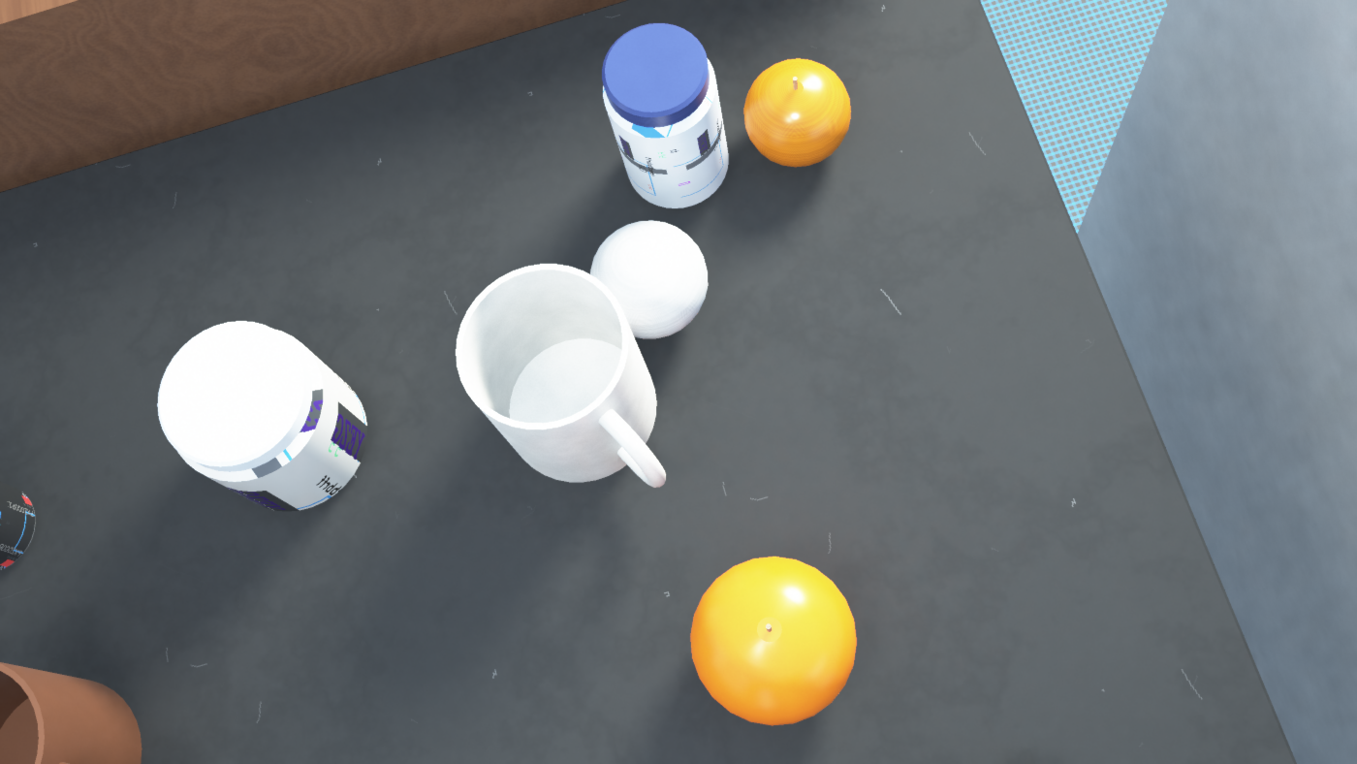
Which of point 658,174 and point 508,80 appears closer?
point 658,174

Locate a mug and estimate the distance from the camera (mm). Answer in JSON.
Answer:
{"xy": [556, 370], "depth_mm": 791}

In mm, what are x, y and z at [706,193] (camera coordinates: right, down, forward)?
(16, -112, 807)

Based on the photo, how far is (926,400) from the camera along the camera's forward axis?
2.509 ft

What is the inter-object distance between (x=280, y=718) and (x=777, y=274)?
37.6cm

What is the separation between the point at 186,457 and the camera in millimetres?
702

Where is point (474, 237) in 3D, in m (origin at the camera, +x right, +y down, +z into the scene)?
(-0.124, -0.088, 0.829)

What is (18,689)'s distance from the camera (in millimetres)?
750

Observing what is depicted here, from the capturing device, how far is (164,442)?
81.0 cm

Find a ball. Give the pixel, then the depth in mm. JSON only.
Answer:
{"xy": [652, 276], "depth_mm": 737}

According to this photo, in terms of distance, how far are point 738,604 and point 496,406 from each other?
182 millimetres

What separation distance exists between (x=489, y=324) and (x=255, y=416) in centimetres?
12.9

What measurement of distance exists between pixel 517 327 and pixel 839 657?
25.0 centimetres

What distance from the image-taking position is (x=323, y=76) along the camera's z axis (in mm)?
886

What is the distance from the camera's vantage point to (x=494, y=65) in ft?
2.84

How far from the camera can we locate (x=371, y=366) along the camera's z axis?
810 mm

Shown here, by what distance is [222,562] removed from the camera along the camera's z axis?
2.567 feet

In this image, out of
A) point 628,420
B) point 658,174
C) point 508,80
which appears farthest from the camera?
point 508,80
